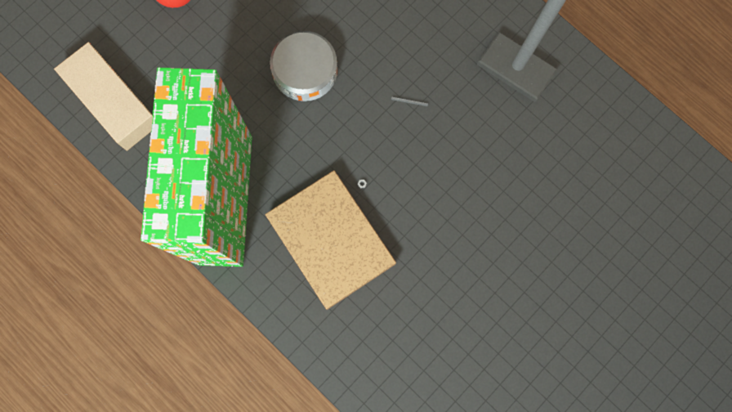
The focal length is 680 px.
What depth does the camera see the can at [304, 65] at? Reply in plain English.
The depth is 86.3 cm.

Which of the two, the box at [197, 170] or the spot at pixel [321, 58], is further from the camera? Reply in plain English.
It's the spot at pixel [321, 58].

The spot at pixel [281, 86] or the spot at pixel [77, 190]: which one is nearer the camera? Reply in plain English.
The spot at pixel [281, 86].

Depth to the spot at pixel [619, 8], please. Reply in plain English.
About 183.1 cm.

Give me the range from the camera to the spot at pixel [246, 367]. Reply in plain English.
Looks like 164.6 cm.

From where this photo was taken, how far away is the spot at pixel [591, 105]? Reply in plain English.
About 89.5 cm from the camera.

